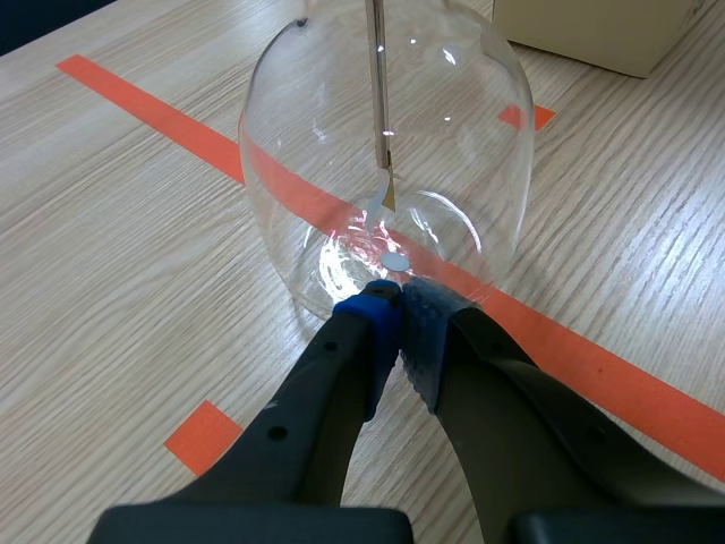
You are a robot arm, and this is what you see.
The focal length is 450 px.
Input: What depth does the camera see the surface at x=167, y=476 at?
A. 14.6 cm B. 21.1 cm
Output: A. 14.6 cm
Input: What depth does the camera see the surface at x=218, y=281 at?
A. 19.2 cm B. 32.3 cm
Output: A. 19.2 cm
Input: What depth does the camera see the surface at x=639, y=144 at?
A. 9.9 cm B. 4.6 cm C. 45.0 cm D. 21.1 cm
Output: D. 21.1 cm
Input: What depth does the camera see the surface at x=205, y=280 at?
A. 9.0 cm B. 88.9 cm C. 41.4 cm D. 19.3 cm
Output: D. 19.3 cm
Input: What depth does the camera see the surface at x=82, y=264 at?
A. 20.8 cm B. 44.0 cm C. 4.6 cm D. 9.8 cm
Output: A. 20.8 cm
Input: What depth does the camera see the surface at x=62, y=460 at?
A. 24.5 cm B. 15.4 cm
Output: B. 15.4 cm
